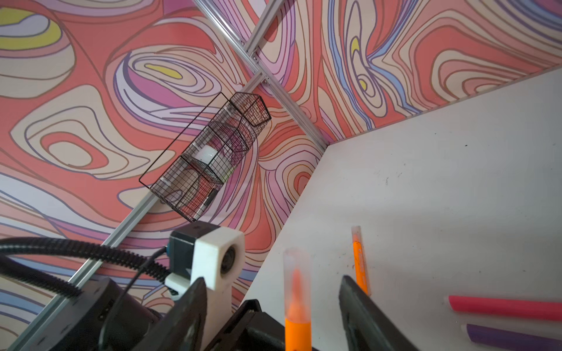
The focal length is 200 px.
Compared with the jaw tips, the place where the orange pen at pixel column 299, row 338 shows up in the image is lower.
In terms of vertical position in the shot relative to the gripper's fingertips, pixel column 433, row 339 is further down.
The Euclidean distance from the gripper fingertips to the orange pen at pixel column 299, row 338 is 41 mm.
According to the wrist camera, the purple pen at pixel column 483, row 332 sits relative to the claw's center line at 142 mm down.
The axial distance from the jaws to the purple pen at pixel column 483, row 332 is 50 mm.
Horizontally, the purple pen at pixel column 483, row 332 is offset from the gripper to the right.
